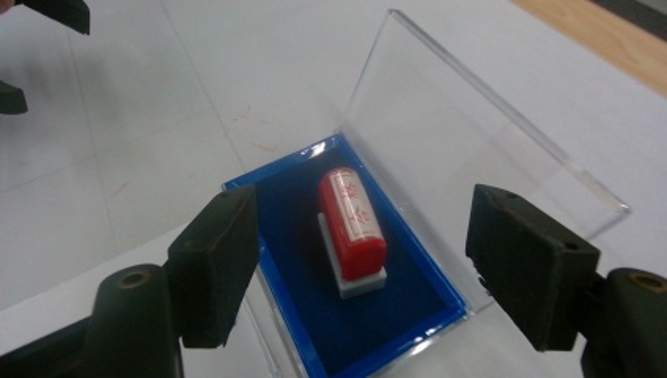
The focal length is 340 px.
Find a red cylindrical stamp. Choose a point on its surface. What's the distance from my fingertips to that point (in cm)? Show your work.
Where the fingertips would meet: pixel (359, 208), depth ≈ 11.2 cm
Red cylindrical stamp: pixel (359, 246), depth ≈ 14.1 cm
Ahead = object depth − fingertip depth = 14.1 − 11.2 = 2.9 cm
Right of the fingertips ≈ 0.2 cm
Down from the fingertips ≈ 1.7 cm
Straight-line distance = √(ahead² + right² + down²) = √(2.9² + 0.2² + 1.7²) = 3.4 cm
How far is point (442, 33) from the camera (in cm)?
30.9
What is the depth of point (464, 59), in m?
0.291
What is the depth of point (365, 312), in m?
0.169
